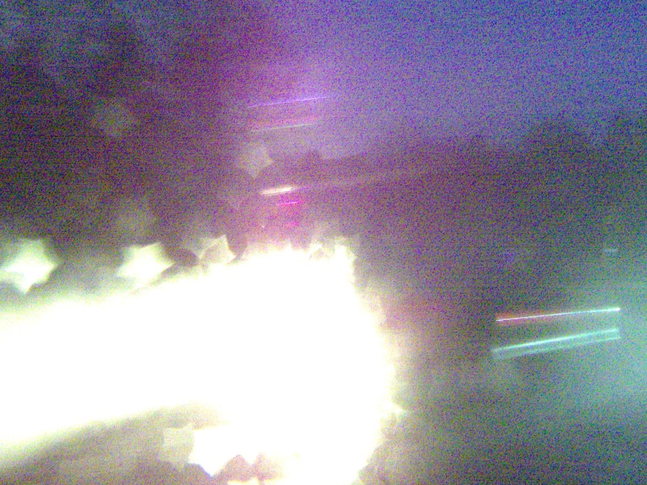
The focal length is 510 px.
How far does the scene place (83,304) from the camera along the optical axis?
10752 millimetres

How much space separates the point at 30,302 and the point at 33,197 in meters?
4.78

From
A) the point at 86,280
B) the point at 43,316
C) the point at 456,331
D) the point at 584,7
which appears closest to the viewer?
the point at 584,7

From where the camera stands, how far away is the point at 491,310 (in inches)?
157

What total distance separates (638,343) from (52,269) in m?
13.4

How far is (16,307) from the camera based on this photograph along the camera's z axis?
10.6m

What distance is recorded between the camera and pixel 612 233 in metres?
44.9

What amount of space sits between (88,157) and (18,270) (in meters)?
5.01

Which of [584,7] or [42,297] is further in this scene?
[42,297]

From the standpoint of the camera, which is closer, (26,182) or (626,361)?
(626,361)

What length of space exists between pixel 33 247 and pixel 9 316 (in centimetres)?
522

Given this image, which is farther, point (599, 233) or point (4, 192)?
point (599, 233)

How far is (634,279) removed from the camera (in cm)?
1919

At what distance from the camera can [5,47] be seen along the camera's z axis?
4.44ft

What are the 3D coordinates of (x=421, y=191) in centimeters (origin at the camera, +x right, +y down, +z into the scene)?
(1077, -544, 5768)

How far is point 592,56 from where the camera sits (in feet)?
3.82

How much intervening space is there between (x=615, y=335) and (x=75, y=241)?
14.2m

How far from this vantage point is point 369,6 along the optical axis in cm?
140

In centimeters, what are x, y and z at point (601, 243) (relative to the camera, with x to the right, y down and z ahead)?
(2344, 4, 4491)

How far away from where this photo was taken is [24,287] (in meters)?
12.3

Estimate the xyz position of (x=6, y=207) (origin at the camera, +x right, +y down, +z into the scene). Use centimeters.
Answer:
(-855, -92, 1336)

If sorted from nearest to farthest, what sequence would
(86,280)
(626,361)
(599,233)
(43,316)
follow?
(626,361), (43,316), (86,280), (599,233)

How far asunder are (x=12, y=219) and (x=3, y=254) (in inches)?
55.8
